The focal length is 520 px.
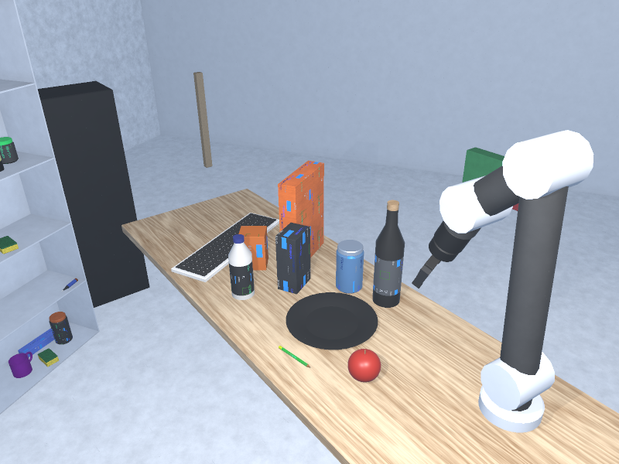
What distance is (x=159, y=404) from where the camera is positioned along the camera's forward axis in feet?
7.302

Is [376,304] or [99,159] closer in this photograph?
[376,304]

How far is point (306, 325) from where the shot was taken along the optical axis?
1355mm

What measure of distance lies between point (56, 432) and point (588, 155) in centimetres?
214.9

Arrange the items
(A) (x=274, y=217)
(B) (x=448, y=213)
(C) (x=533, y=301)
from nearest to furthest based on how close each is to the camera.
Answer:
1. (C) (x=533, y=301)
2. (B) (x=448, y=213)
3. (A) (x=274, y=217)

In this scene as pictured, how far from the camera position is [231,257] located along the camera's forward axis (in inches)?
55.36

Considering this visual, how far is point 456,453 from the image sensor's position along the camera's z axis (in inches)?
39.76

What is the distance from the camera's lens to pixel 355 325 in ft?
4.438

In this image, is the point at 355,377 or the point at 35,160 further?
the point at 35,160

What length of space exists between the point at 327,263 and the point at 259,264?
8.43 inches

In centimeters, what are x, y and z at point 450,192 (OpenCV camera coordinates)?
(28.0, -7.8, 103.0)

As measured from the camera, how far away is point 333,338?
4.290 ft

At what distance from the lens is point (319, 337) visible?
1.311m

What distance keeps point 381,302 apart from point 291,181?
1.393ft

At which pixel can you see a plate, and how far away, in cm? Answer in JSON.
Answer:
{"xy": [332, 321], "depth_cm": 136.8}

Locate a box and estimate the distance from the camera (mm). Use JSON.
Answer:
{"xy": [293, 257], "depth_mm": 1428}

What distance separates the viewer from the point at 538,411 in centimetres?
105.6

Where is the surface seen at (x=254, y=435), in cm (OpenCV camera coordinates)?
(-21.8, 81.5, 207.5)

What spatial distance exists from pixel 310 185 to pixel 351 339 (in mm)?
486

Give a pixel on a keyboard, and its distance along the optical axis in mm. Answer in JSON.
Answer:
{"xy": [218, 250], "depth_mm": 1675}
